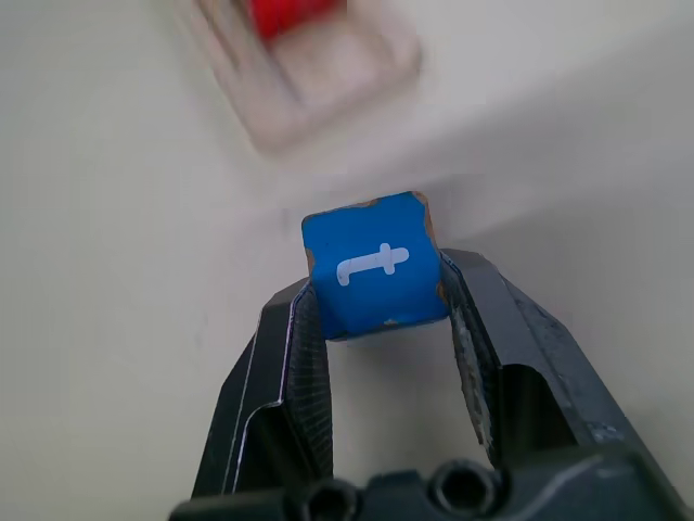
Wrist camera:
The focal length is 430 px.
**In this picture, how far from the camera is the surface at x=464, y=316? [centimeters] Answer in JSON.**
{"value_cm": 7.3}

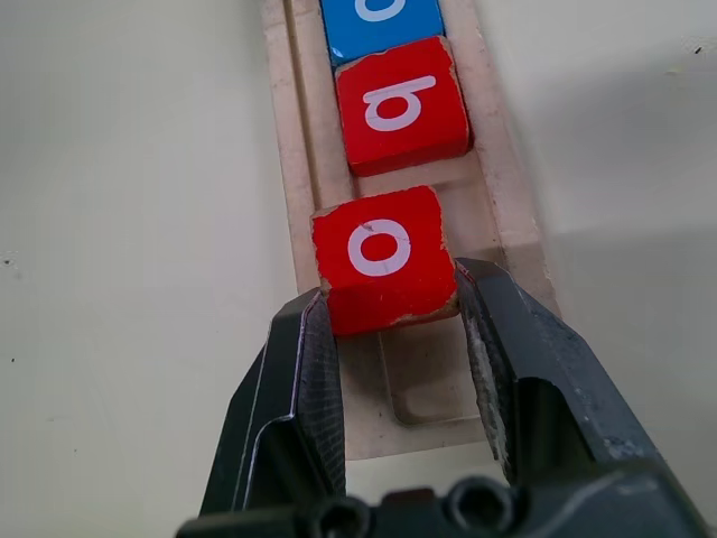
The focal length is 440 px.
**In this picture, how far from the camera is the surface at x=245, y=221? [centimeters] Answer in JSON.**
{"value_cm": 11.7}

